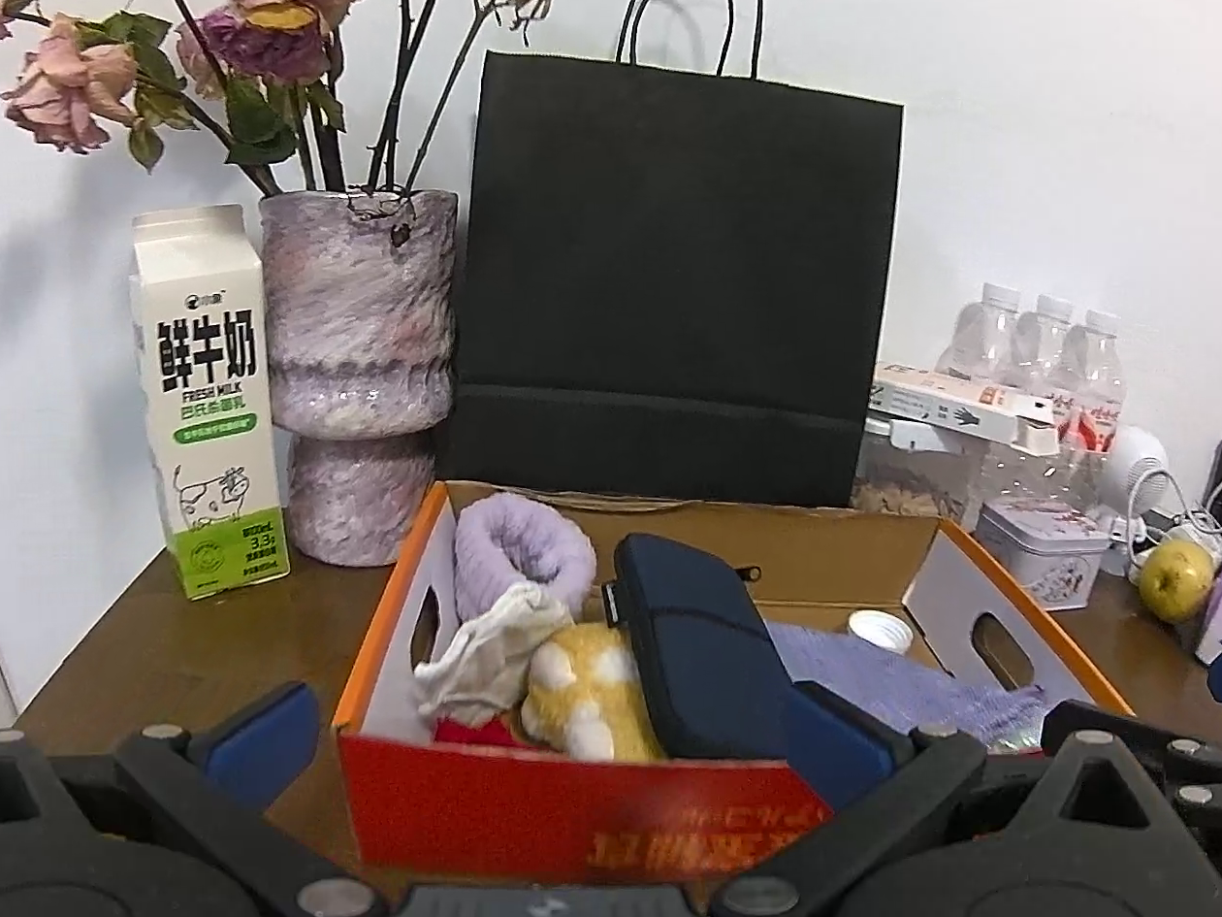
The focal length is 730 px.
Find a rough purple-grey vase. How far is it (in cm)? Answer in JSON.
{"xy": [357, 272], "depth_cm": 38.5}
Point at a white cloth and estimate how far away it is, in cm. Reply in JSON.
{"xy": [475, 683], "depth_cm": 28.4}
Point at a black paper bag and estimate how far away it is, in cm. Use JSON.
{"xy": [675, 280], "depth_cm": 40.4}
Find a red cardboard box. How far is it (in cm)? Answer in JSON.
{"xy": [427, 805], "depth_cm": 23.3}
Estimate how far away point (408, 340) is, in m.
0.414
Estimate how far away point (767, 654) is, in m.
0.293
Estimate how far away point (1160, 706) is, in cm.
34.4
